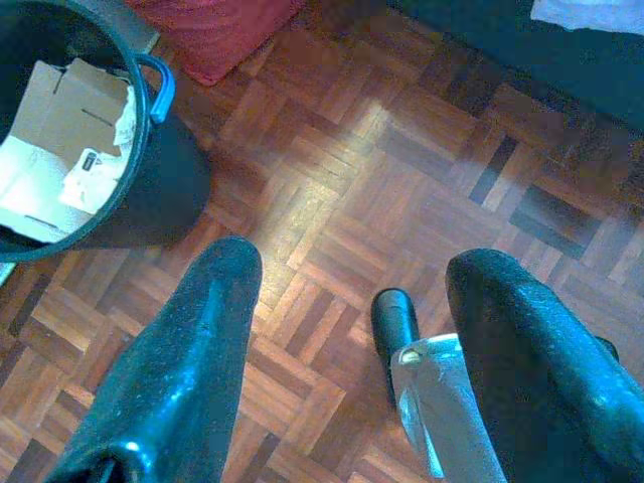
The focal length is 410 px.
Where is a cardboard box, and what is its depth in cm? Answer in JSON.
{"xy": [70, 110], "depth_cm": 52.6}
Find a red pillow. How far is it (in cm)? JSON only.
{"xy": [213, 34], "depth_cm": 61.2}
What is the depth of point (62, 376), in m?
0.70
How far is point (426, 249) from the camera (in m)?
0.66
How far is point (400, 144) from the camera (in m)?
0.68
